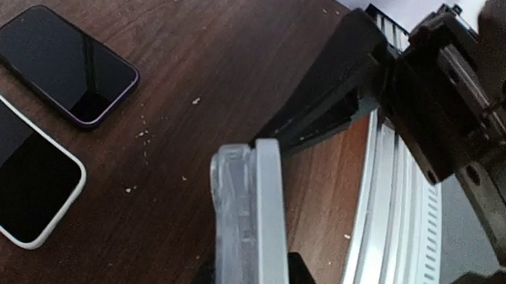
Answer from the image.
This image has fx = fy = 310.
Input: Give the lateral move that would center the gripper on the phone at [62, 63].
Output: left: 0.164m
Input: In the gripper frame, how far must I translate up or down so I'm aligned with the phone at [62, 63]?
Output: up: 0.028m
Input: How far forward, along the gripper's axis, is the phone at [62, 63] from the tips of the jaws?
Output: 0.161m
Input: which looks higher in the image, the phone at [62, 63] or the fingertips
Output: the phone at [62, 63]
